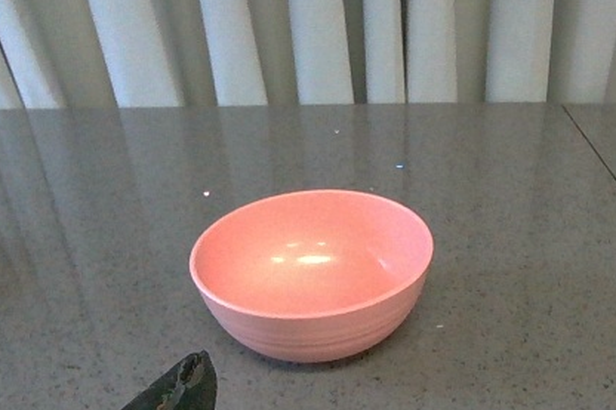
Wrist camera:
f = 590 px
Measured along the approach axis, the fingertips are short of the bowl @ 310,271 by 10.0 in.
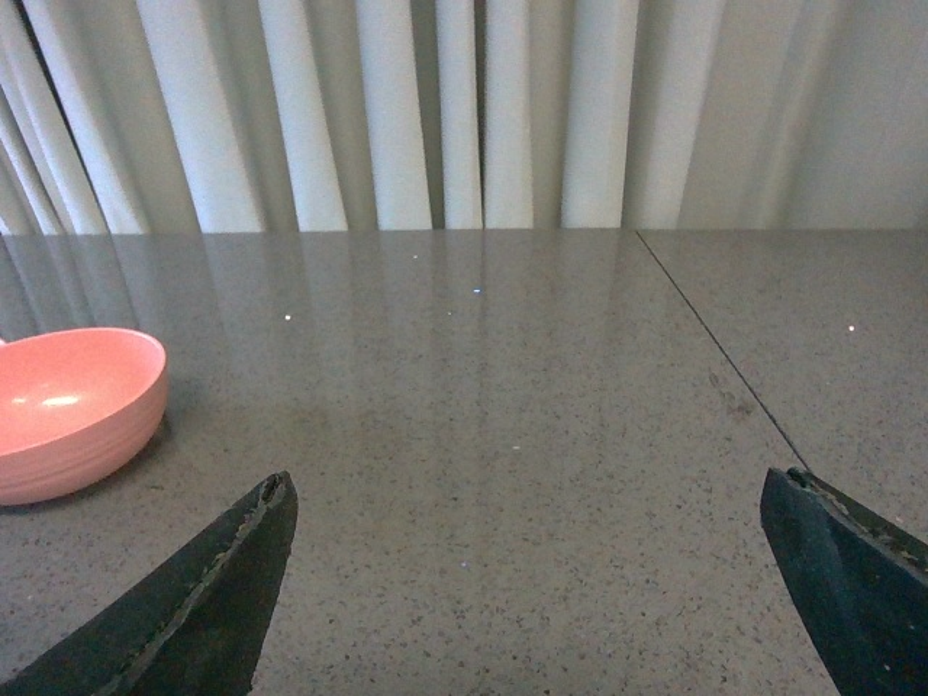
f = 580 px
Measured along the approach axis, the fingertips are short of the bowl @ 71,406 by 9.3 in.
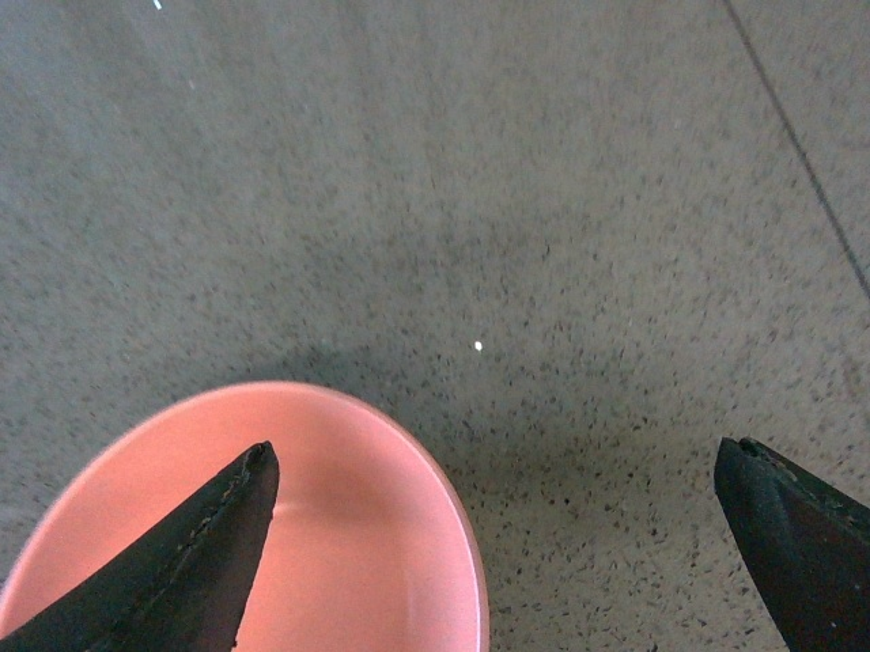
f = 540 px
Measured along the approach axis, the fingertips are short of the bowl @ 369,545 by 2.3 in.
